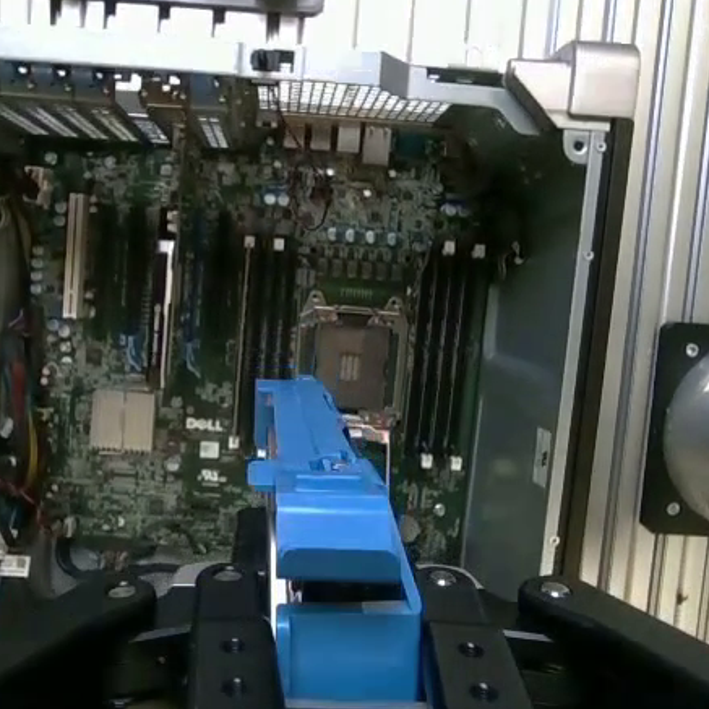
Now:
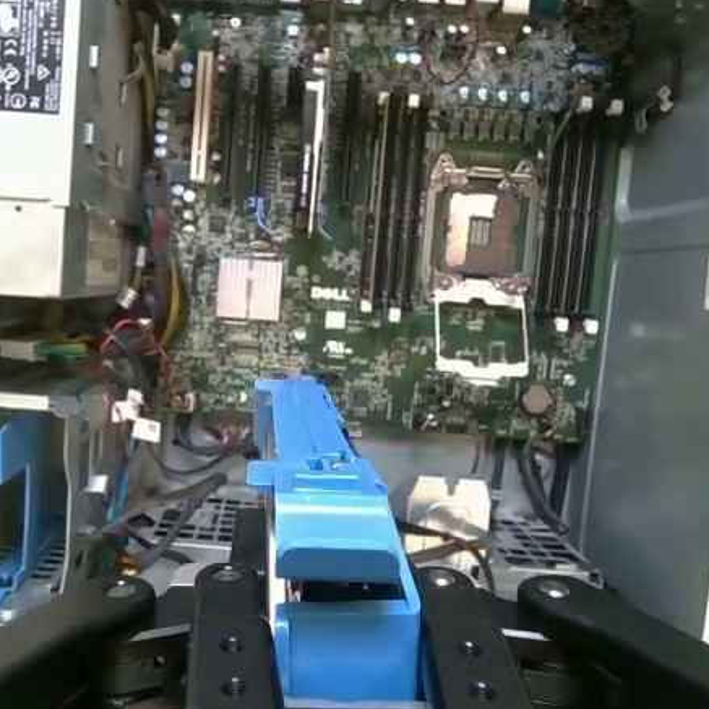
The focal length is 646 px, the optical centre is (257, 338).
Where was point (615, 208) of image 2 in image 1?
[483, 345]
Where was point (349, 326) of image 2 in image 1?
[223, 456]
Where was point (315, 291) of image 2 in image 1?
[190, 421]
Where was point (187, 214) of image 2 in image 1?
[64, 347]
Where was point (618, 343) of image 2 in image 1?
[483, 477]
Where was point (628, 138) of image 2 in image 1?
[495, 277]
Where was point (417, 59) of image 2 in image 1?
[286, 200]
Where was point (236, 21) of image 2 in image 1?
[110, 160]
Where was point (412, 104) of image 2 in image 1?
[277, 248]
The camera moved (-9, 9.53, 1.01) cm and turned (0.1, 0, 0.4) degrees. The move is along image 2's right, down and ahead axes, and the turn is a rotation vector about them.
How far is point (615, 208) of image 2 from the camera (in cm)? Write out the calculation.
Same point in image 1: (483, 345)
Lens distortion: small
Without the rotation = (483, 345) rotated by (-0.1, 0, -0.4) degrees = (483, 345)
Disparity in y = 345 - 208 = 137 px
Pixels from centre = 345 - 338 = 7 px
Depth = (focal length · move down - pixels from centre · move ahead) / disparity = (646 · 9.53 - 7 · 1.01) / 137 = (6156.38 - 7.07) / 137 = 6149.31 / 137 = 44.9 cm
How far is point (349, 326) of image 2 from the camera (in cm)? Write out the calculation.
Same point in image 1: (223, 456)
Lens distortion: small
Without the rotation = (223, 456) rotated by (-0.1, 0, -0.4) degrees = (224, 457)
Disparity in y = 457 - 326 = 131 px
Pixels from centre = 457 - 338 = 119 px
Depth = (focal length · move down - pixels from centre · move ahead) / disparity = (646 · 9.53 - 119 · 1.01) / 131 = (6156.38 - 120.19) / 131 = 6036.19 / 131 = 46.1 cm
